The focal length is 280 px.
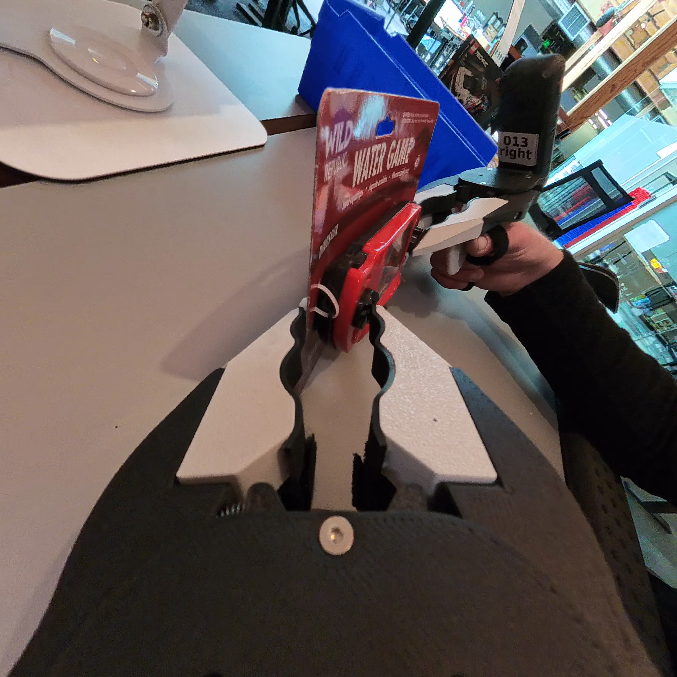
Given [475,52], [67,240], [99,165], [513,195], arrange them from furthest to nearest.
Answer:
[475,52] > [513,195] > [99,165] > [67,240]

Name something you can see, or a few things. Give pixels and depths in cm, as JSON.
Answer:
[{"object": "grey table", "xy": [146, 293], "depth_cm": 16.3}, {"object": "red backing card", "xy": [370, 176], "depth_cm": 13.6}, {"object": "blue bin", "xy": [366, 66], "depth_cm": 33.6}]

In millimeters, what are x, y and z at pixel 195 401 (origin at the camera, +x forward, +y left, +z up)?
(80, 40, -18)

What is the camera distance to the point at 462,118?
484mm

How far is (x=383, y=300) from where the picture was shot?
19.9 centimetres

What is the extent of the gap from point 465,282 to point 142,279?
1.018 feet

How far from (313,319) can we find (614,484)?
434 millimetres

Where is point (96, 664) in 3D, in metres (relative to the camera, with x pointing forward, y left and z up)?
(0.037, 0.031, -0.042)

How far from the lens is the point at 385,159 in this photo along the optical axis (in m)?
0.143

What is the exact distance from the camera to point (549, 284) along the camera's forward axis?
322 mm

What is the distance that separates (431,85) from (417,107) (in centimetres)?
45.5

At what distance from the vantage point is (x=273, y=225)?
24.6 centimetres

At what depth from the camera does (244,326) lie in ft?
0.617

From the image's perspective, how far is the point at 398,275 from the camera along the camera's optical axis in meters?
0.211

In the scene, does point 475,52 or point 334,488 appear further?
point 475,52

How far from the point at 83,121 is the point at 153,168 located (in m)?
0.043

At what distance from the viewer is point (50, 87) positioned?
0.183 metres

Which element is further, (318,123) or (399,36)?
(399,36)
